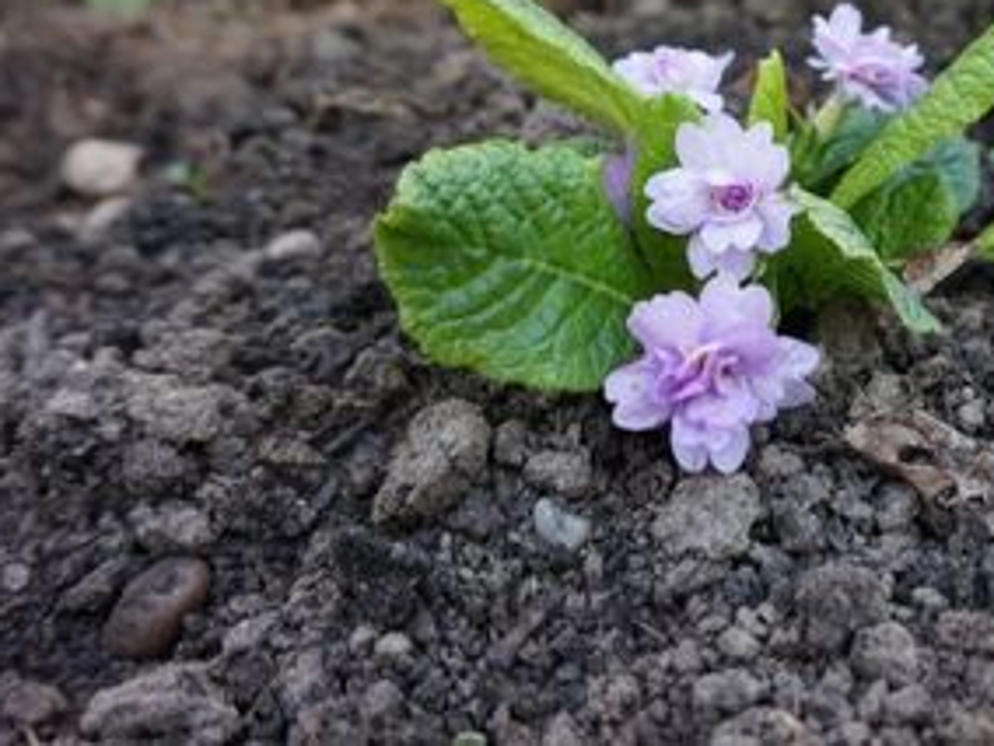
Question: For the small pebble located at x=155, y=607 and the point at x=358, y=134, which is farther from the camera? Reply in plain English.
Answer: The point at x=358, y=134 is farther.

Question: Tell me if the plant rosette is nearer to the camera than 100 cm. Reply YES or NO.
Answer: YES

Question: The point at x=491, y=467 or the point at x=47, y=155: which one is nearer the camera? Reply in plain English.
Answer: The point at x=491, y=467, I think.

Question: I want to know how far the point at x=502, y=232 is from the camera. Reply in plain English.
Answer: Its depth is about 52 cm.

